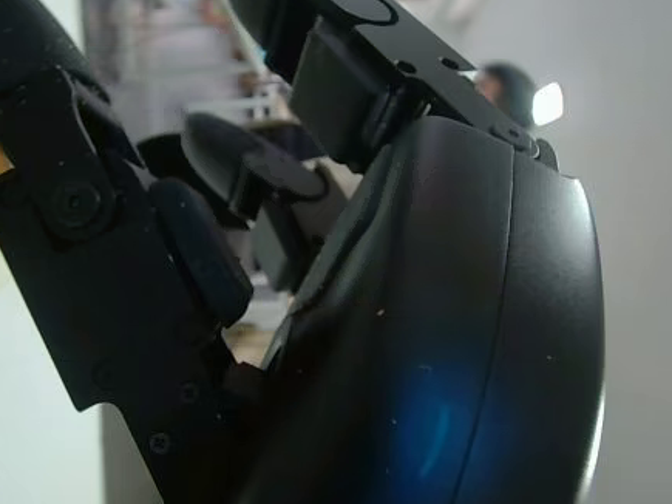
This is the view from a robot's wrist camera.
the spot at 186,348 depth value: 0.069 metres.
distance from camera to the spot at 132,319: 0.069 metres.
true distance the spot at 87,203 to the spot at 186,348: 0.027 metres.
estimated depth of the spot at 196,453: 0.069 metres.
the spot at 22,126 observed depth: 0.067 metres.
